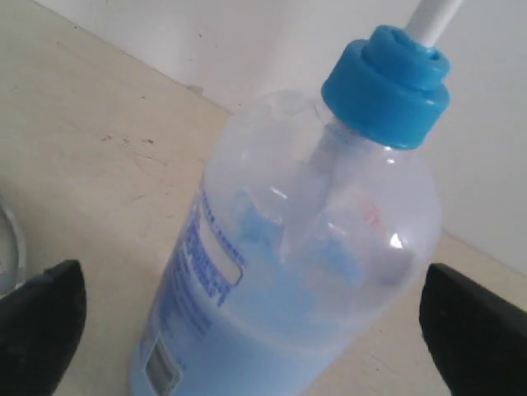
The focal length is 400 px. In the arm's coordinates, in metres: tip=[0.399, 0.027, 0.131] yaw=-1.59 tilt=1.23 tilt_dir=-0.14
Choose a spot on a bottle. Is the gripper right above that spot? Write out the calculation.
Bottle: at (305, 248)
Going straight down, the gripper lands at: (260, 289)
Gap right in the image ≈ 0.008 m
Gap up in the image ≈ 0.005 m
Image right, in the arm's axes = (cos(yaw), sin(yaw)) = (cos(-1.59), sin(-1.59)) = (-0.019, -1.000)
Image up, in the arm's axes = (-sin(yaw), cos(yaw)) = (1.000, -0.019)
Move = gap right × image right + gap up × image up = 0.008 × (-0.019, -1.000) + 0.005 × (1.000, -0.019) = (0.005, -0.008) m
New position = tip + move = (0.399, 0.027) + (0.005, -0.008) = (0.404, 0.019) m
Length of the move = √(0.005² + (-0.008)²) = 0.009 m
Lined up (within 0.02 m)? 0.009 < 0.02, so yes
